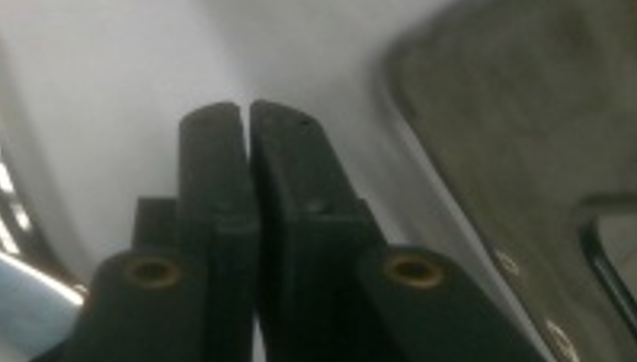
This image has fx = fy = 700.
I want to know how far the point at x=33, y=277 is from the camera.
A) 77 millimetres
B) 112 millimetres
B) 112 millimetres
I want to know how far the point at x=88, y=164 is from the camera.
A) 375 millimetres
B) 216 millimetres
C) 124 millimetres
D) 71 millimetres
C) 124 millimetres
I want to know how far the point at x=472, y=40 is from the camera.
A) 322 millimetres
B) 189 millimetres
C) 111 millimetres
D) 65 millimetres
C) 111 millimetres
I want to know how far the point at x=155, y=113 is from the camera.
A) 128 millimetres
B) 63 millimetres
A) 128 millimetres
